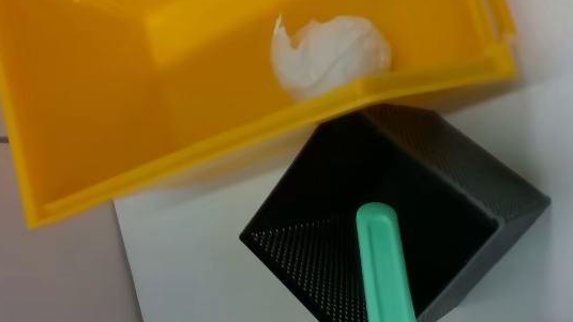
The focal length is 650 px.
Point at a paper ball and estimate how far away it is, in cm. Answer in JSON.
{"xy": [331, 52], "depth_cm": 29.5}
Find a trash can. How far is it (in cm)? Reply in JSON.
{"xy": [80, 92], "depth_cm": 34.9}
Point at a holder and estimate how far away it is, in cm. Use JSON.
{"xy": [454, 188], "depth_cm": 21.3}
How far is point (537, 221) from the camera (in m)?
0.305
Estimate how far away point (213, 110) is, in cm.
39.4
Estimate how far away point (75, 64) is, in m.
0.351
